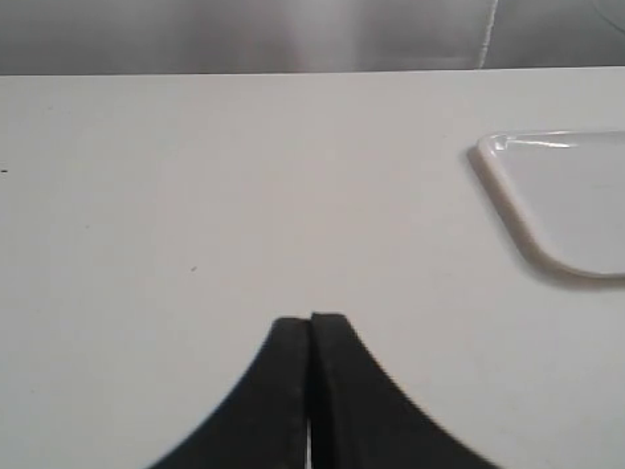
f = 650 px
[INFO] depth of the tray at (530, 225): 0.440 m.
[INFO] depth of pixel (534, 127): 0.551 m.
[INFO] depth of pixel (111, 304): 0.386 m.
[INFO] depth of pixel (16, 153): 0.510 m.
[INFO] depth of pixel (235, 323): 0.374 m.
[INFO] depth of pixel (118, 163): 0.501 m.
